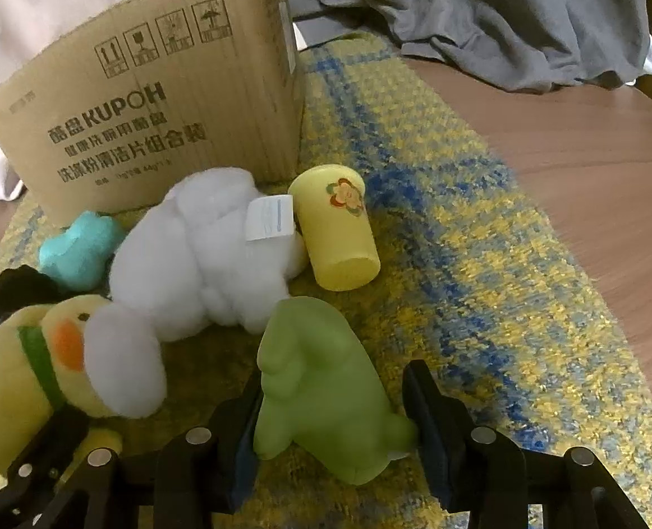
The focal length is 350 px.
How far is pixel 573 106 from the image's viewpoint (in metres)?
0.283

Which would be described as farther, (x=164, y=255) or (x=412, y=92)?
(x=412, y=92)

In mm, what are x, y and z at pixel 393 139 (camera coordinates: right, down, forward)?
(50, -96, 248)

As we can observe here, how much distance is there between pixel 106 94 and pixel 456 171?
231mm

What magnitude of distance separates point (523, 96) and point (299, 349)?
1.194ft

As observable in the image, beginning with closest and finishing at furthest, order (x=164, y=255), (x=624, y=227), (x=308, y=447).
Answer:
(x=308, y=447), (x=164, y=255), (x=624, y=227)

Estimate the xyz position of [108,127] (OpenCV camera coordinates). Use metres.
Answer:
(-0.142, -0.090, 0.180)

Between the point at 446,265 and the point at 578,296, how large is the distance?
0.075 m

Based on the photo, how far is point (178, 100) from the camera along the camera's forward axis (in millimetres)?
173

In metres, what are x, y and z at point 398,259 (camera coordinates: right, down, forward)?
(0.037, -0.003, 0.176)

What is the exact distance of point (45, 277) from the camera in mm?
167

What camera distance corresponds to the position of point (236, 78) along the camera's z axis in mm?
166

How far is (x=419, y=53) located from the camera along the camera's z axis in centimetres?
37.3

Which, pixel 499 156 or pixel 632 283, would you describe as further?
pixel 499 156

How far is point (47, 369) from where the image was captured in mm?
104

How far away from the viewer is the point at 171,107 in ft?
0.580

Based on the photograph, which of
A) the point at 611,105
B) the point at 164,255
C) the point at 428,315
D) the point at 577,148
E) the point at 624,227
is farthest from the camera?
the point at 611,105

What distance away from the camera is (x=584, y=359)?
124mm

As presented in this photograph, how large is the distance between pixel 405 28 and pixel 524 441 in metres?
0.481

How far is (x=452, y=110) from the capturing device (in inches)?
10.57

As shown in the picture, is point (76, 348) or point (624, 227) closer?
point (76, 348)

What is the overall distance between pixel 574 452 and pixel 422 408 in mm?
45
